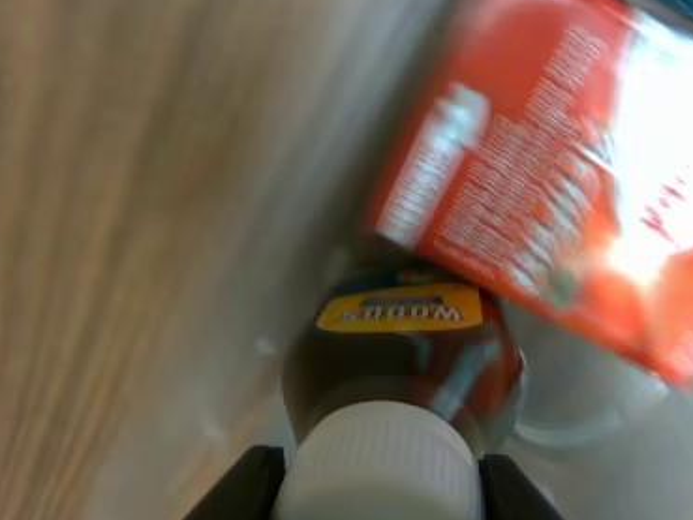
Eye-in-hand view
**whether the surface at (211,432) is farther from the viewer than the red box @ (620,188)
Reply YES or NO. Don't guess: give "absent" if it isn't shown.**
YES

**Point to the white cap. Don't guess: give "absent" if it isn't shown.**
(378,487)

